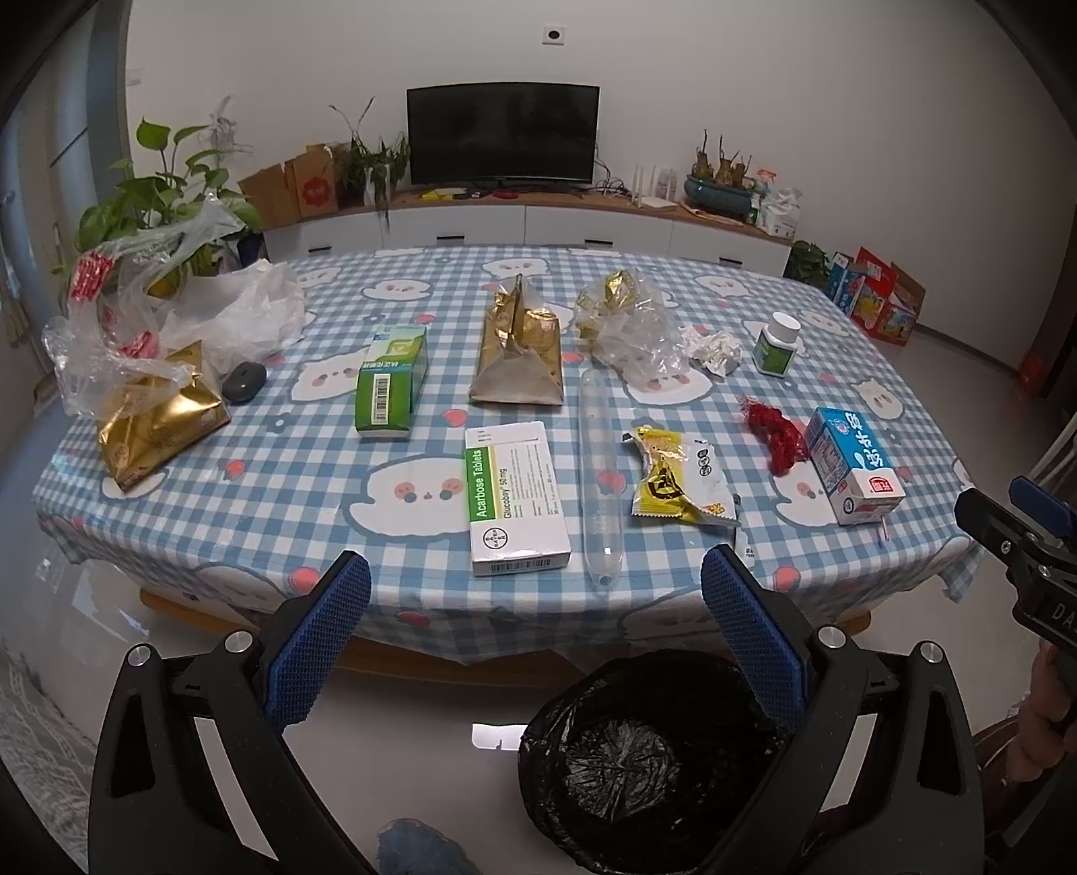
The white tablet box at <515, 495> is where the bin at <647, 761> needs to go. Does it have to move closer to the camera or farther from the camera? closer
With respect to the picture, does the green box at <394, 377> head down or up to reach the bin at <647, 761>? down
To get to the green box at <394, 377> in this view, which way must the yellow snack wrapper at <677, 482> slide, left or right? left
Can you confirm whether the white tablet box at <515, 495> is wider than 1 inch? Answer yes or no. yes
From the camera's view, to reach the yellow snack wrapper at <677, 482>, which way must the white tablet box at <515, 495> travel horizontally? right
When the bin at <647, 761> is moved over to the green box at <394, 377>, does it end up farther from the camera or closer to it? closer
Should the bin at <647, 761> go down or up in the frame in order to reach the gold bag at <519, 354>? up
